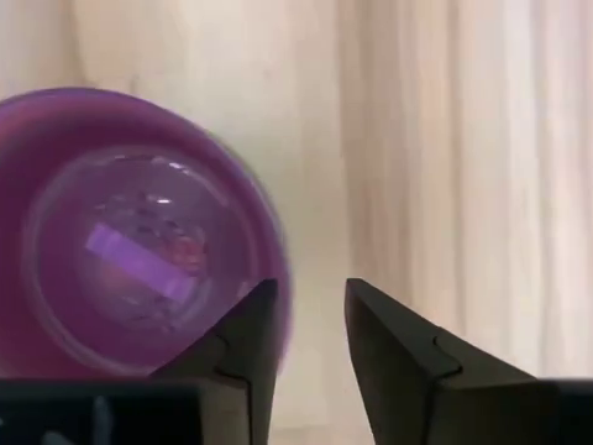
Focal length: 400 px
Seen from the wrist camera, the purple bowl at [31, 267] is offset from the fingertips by 11.0 centimeters to the left.
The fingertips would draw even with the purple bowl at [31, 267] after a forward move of 4.7 centimeters.
